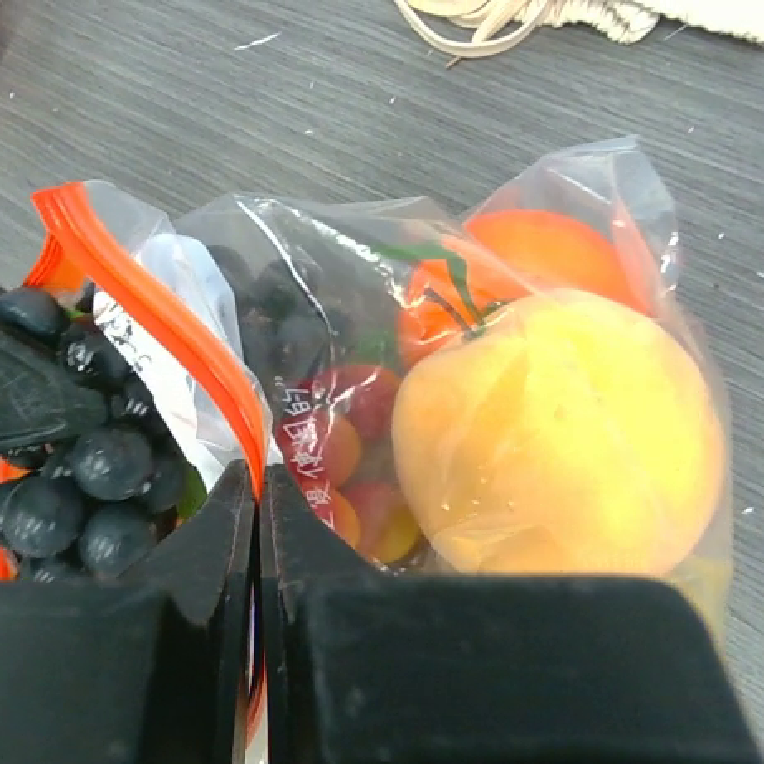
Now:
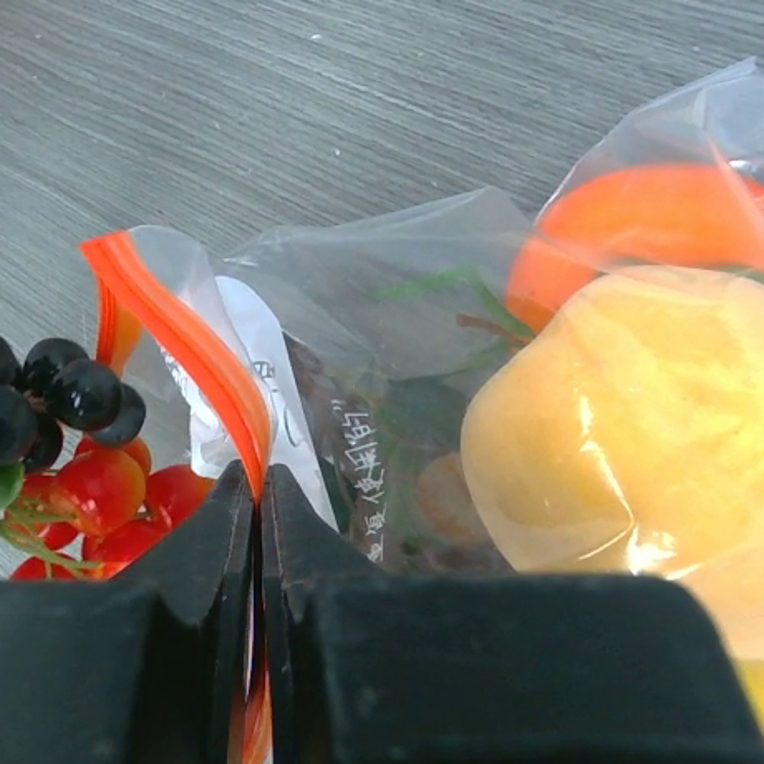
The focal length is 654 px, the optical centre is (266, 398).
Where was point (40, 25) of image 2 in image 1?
[57, 100]
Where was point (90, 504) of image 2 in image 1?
moved
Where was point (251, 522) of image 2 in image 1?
on the gripper
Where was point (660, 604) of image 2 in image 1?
on the gripper
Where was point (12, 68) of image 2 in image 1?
[29, 137]
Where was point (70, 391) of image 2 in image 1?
moved
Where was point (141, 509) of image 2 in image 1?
hidden
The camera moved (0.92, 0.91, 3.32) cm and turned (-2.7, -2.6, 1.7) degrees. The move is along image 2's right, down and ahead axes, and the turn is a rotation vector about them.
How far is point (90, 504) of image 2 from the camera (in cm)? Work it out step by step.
Match in image 1: it moved, so can't triangulate
Estimated depth: about 15.5 cm
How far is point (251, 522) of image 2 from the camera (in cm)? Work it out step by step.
Match in image 1: it moves with the camera, so can't triangulate
Estimated depth: about 11.3 cm
